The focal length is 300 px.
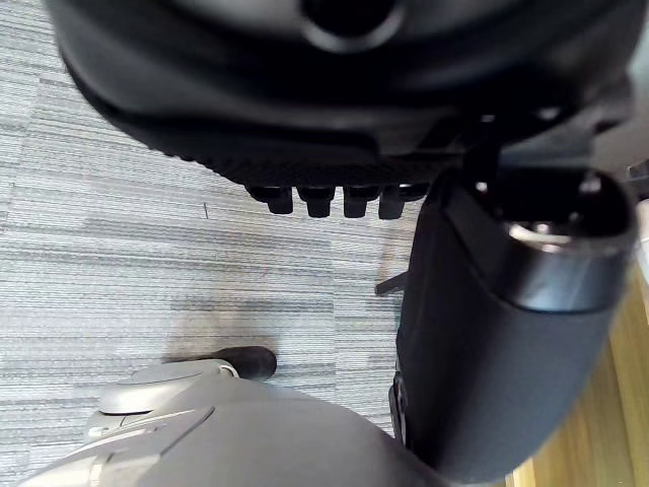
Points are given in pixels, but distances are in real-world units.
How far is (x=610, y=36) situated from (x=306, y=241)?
582 mm

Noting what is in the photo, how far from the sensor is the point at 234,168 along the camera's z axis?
65 millimetres

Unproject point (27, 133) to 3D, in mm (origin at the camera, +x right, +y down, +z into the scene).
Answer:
(-510, -209, 489)

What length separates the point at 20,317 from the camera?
1.448ft

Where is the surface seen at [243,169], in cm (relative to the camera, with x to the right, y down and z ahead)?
(-2.0, -1.9, 6.5)

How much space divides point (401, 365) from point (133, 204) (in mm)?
593

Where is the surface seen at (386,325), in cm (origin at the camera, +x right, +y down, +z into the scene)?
(10.2, 13.5, 62.8)

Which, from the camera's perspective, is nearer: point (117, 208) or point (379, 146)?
point (379, 146)

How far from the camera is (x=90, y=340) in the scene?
1.525ft

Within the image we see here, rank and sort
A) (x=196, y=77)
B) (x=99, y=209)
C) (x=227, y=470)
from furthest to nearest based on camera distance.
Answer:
(x=99, y=209), (x=227, y=470), (x=196, y=77)

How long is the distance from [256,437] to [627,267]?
0.290 ft

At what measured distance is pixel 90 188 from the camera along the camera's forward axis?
50.4cm

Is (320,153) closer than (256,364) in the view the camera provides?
Yes

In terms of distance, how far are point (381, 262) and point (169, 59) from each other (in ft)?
2.051

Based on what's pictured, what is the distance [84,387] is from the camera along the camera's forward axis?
45.1 centimetres

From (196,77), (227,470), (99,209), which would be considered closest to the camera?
(196,77)

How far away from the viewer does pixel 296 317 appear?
0.572 meters

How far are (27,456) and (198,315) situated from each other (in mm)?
290

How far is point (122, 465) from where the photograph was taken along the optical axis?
3.28 inches

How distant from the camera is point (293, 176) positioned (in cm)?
6.8

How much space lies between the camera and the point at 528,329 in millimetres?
42

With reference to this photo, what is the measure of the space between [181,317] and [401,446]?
0.526 m

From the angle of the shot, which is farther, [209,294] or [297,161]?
[209,294]
